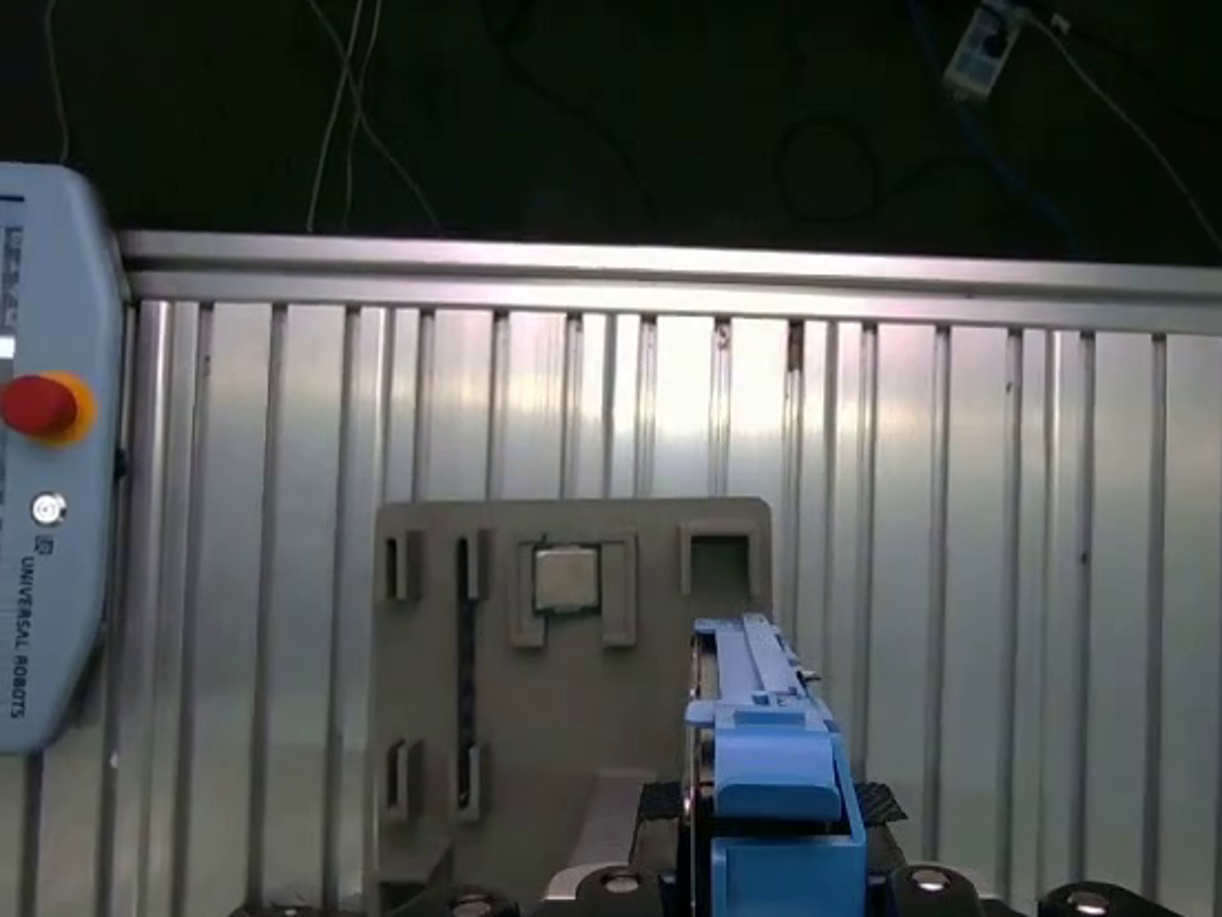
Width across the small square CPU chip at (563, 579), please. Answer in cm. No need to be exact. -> Around 3 centimetres
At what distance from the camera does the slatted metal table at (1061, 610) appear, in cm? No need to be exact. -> Around 48 centimetres
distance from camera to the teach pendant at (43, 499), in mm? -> Around 433 millimetres
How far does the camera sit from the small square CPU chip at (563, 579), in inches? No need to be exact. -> Around 18 inches
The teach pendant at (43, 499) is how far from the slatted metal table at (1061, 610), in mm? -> Around 529 millimetres
